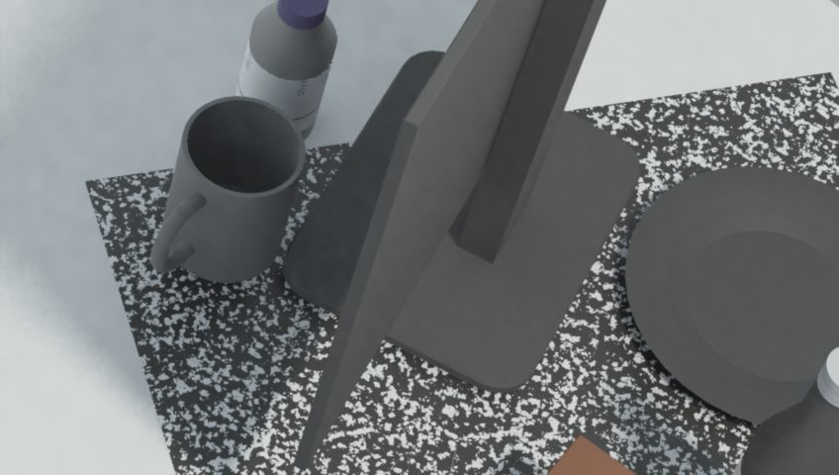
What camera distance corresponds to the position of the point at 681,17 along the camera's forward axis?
214.6 cm

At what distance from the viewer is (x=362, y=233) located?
1.98m

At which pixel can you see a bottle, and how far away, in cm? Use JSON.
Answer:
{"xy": [290, 58], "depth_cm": 194.7}

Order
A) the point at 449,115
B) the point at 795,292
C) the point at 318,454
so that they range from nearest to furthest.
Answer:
the point at 449,115
the point at 318,454
the point at 795,292

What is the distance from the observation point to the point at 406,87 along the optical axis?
2052 millimetres

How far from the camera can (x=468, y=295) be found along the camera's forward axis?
1.97m

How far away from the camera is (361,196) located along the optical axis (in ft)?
6.55

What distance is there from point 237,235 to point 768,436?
0.35 metres

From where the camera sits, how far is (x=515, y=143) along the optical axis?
1893 millimetres

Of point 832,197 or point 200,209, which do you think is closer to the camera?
point 200,209

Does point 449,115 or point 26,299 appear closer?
point 449,115

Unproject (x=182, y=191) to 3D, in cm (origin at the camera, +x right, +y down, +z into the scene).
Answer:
(-14.2, -2.7, 190.6)

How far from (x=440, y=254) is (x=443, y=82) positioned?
1.469ft

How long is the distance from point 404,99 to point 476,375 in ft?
0.69

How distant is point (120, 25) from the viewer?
2050 mm

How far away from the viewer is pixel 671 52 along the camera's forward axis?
2.13 m

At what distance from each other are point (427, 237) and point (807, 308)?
32.4 cm

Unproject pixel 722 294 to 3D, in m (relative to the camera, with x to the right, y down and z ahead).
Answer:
(0.192, 0.036, 2.016)
